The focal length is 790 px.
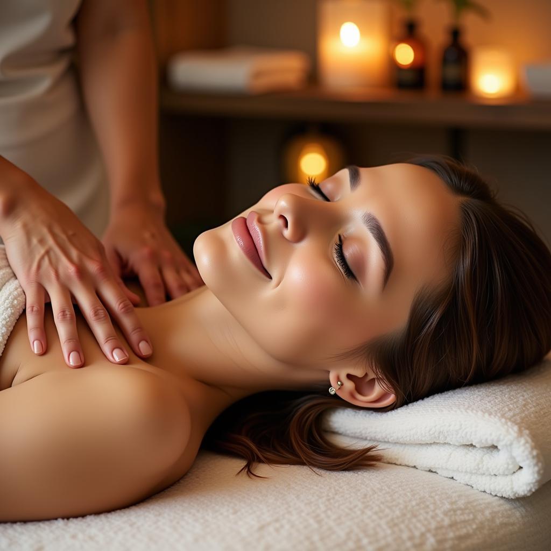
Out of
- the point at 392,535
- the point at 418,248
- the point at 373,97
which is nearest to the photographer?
the point at 392,535

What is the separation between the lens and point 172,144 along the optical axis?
328 cm

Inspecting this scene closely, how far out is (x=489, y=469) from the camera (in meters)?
1.15

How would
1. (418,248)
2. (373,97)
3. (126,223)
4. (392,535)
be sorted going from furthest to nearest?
(373,97)
(126,223)
(418,248)
(392,535)

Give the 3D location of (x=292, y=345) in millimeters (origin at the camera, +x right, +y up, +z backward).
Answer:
(28, -111, -1248)

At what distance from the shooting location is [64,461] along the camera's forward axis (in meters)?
1.06

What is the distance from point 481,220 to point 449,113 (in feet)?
4.52

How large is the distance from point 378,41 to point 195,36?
848 millimetres

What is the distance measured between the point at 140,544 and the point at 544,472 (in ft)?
1.89

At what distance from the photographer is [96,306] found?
126 centimetres

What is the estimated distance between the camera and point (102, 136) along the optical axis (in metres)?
1.73

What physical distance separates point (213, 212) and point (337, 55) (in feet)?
3.21

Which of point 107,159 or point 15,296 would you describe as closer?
point 15,296

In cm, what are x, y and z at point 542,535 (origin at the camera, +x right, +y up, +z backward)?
(39, -38, -117)

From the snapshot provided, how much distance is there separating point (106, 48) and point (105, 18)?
0.20 feet

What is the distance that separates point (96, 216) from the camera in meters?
1.79

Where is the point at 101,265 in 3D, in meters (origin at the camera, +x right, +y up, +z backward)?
(-0.29, 0.02, -1.31)

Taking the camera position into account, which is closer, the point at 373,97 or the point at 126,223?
the point at 126,223

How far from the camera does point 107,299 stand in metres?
1.30

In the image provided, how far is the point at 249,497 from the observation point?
110 cm

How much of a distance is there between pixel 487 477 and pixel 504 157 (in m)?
2.04

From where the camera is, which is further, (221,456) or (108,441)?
(221,456)

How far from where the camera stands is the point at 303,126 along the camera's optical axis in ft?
10.6
